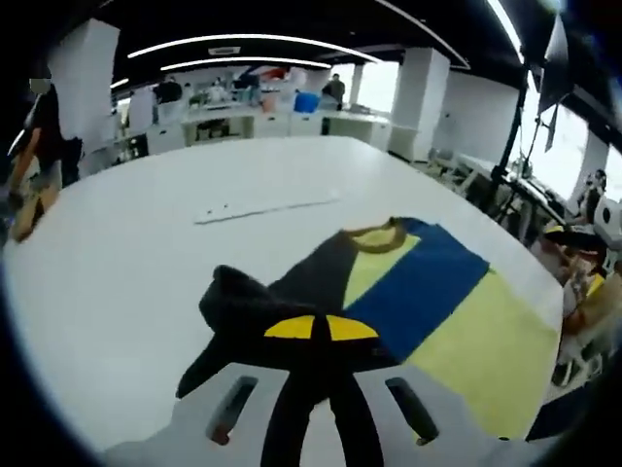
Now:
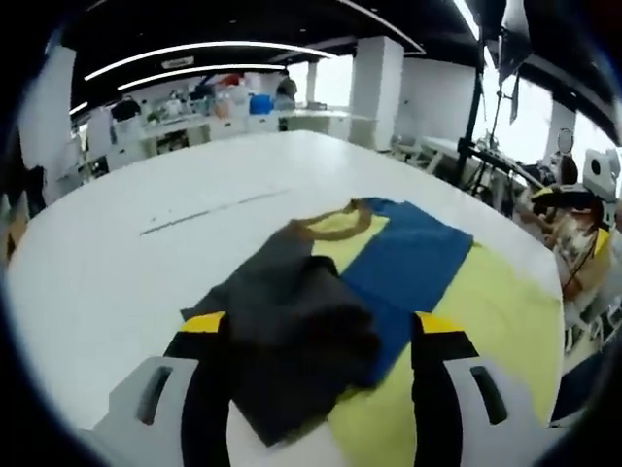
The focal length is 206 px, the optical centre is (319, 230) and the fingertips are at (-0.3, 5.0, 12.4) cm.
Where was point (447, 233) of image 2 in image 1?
[468, 257]
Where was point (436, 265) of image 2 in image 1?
[453, 285]
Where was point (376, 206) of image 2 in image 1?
[411, 226]
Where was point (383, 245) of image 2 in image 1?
[412, 262]
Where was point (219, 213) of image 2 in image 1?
[271, 214]
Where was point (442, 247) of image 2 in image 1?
[461, 270]
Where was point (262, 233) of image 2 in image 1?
[314, 240]
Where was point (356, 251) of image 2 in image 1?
[389, 265]
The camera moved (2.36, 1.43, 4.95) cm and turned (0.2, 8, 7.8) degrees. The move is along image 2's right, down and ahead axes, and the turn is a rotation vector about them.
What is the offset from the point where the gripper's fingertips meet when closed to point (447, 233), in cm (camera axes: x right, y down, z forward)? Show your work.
In image 1: (468, 257)
Lens distortion: too large to triangulate
Depth ≈ 28.7 cm
Right of the camera ≈ 20.6 cm
Down from the camera ≈ 0.5 cm
From the fingertips = (right, down, depth) - fingertips = (20.6, 0.5, 28.7) - (-0.3, 5.0, 12.4) = (20.9, -4.5, 16.3) cm
Would the fingertips close on that exact spot? no
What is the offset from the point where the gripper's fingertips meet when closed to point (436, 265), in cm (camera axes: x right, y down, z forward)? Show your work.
In image 1: (453, 285)
Lens distortion: too large to triangulate
Depth ≈ 23.2 cm
Right of the camera ≈ 15.1 cm
Down from the camera ≈ 4.5 cm
From the fingertips = (right, down, depth) - fingertips = (15.1, 4.5, 23.2) - (-0.3, 5.0, 12.4) = (15.4, -0.5, 10.8) cm
Would the fingertips close on that exact spot? no
